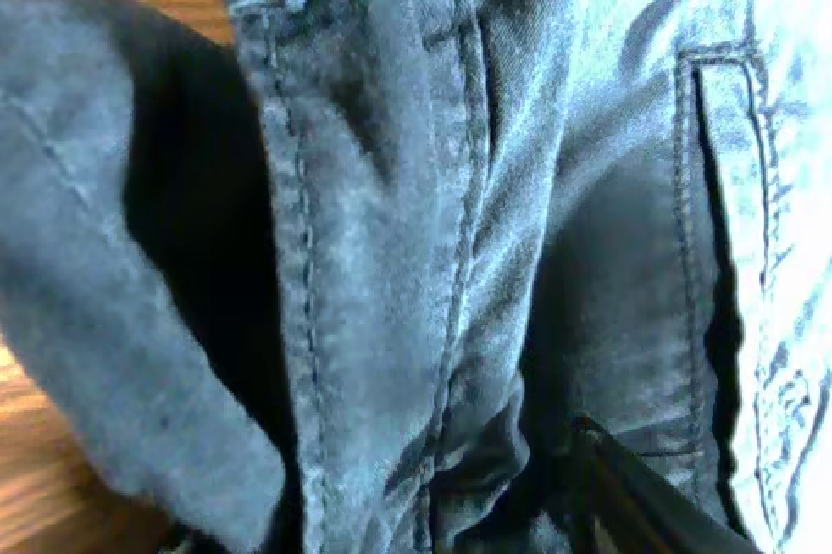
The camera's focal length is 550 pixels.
Hey, is the hand aimed at the dark blue garment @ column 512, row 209 to within about 20 mm? Answer yes or no.
Answer:
No.
